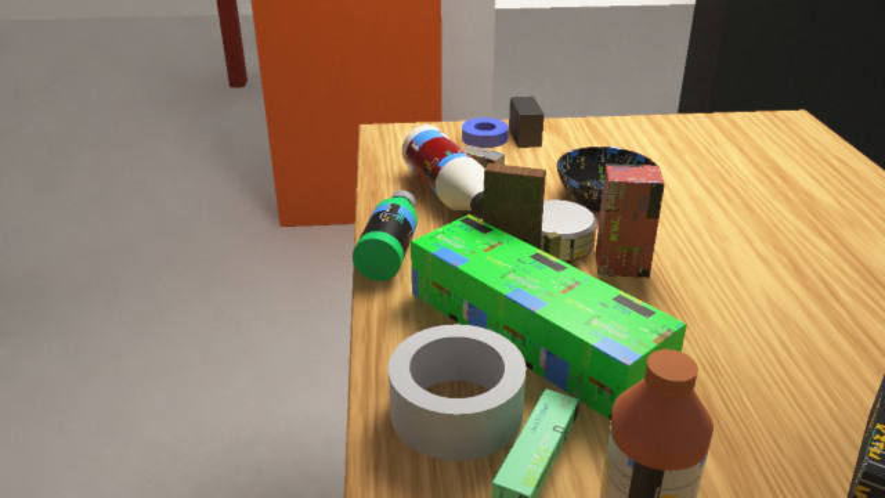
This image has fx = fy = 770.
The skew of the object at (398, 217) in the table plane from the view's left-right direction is 80°.
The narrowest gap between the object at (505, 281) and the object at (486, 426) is 1.1 inches.
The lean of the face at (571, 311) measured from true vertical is 90°.
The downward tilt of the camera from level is 31°.
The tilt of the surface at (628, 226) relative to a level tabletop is 90°.
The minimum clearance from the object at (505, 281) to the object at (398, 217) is 0.9 inches.
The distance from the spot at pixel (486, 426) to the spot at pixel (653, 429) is 5.8 inches.
